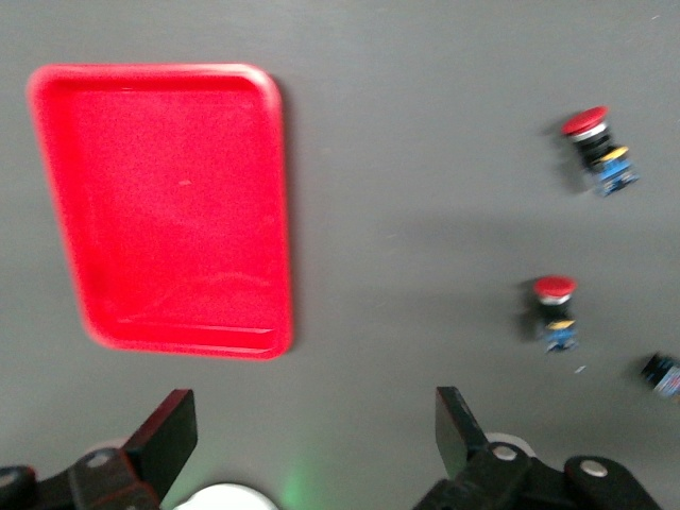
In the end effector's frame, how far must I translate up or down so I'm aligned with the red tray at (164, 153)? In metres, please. up: 0.155 metres
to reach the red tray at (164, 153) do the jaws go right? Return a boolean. false
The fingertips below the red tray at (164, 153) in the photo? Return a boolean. true
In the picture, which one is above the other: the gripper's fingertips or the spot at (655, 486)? the gripper's fingertips
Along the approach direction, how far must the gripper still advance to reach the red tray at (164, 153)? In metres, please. 0.311 metres
